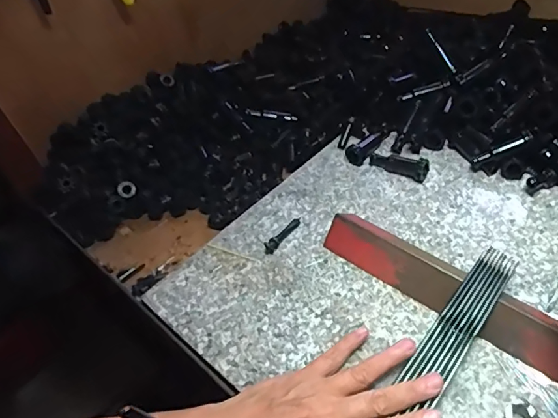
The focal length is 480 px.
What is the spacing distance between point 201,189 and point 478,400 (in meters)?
0.376

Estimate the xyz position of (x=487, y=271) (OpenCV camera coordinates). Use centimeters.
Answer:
(17.4, 5.3, 37.7)

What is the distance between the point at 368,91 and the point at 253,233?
22.8 cm

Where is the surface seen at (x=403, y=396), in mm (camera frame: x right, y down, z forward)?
(89, 132, 334)

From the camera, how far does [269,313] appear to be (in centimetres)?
43.6

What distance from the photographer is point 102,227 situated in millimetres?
583

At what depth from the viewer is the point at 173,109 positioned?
2.078 ft

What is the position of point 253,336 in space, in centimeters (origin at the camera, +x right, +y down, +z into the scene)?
(-1.9, 10.8, 42.3)

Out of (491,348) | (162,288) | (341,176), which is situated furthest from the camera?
(341,176)

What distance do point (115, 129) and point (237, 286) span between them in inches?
11.63

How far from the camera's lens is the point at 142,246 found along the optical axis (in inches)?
22.07

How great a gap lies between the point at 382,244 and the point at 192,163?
0.267m

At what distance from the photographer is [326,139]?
0.586 m

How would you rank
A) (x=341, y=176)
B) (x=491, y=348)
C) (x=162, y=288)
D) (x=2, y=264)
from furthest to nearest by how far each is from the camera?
(x=2, y=264) > (x=341, y=176) > (x=162, y=288) > (x=491, y=348)

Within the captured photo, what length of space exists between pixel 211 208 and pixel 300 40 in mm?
349

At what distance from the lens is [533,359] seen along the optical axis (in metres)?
0.357

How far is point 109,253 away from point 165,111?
19.2cm

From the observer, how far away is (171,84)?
663mm

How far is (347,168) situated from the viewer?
0.546 metres

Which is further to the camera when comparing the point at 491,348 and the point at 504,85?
the point at 504,85

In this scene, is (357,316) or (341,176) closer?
(357,316)

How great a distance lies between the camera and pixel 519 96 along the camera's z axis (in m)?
0.485

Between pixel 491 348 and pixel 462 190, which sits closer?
pixel 491 348
